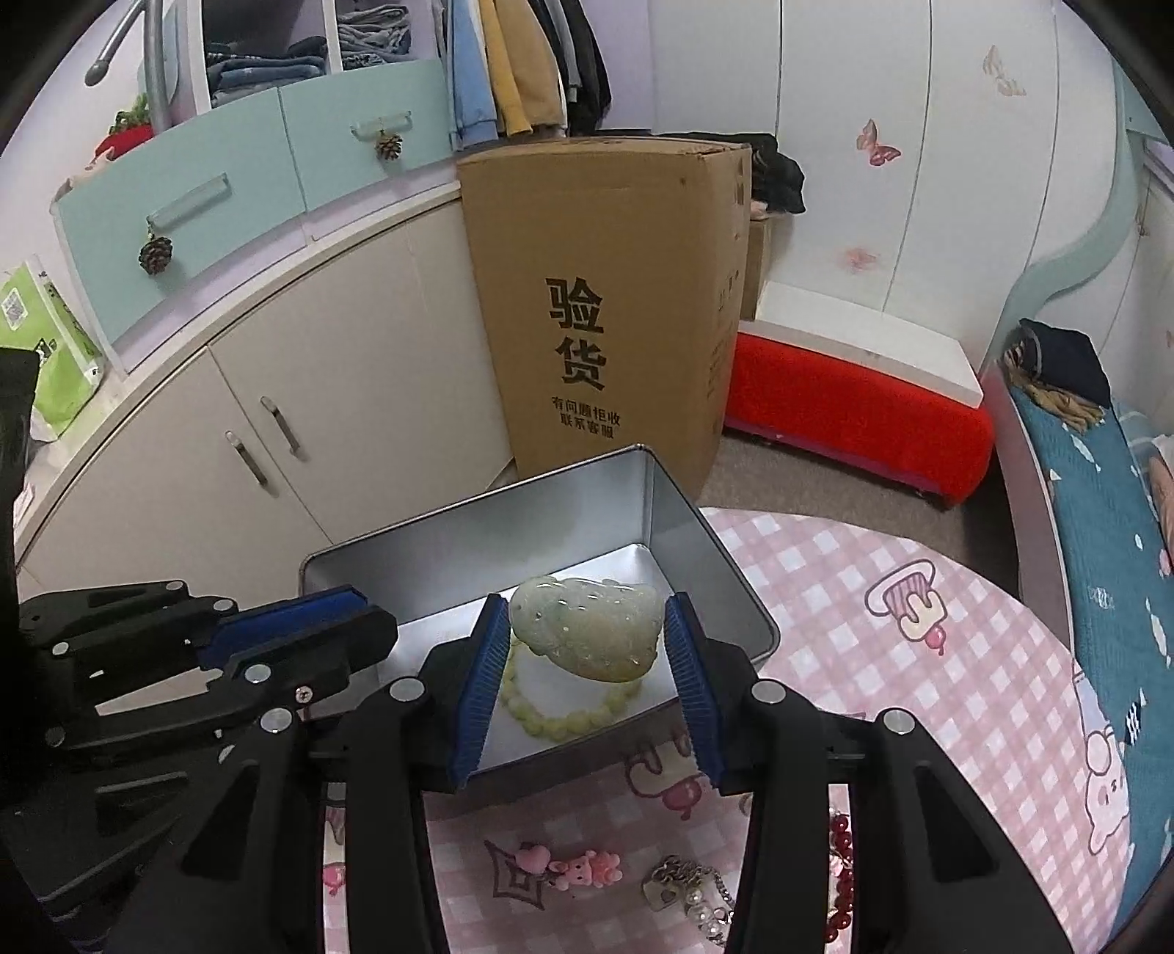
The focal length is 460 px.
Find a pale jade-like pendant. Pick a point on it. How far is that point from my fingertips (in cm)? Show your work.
Where the fingertips would meet: pixel (593, 617), depth ≈ 12.9 cm
Pale jade-like pendant: pixel (596, 630), depth ≈ 11.9 cm
Forward = object depth - fingertip depth = 11.9 - 12.9 = -1.0 cm
Right of the fingertips ≈ 0.1 cm
Down from the fingertips ≈ 0.1 cm
Total distance = √(forward² + right² + down²) = √((-1.0)² + 0.1² + 0.1²) = 1.0 cm
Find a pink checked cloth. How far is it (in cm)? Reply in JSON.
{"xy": [882, 624], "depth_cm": 17.9}
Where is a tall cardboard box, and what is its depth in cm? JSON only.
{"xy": [609, 249], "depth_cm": 61.8}
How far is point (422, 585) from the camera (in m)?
0.182
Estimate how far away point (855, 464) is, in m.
1.081
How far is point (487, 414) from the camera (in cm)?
99.6
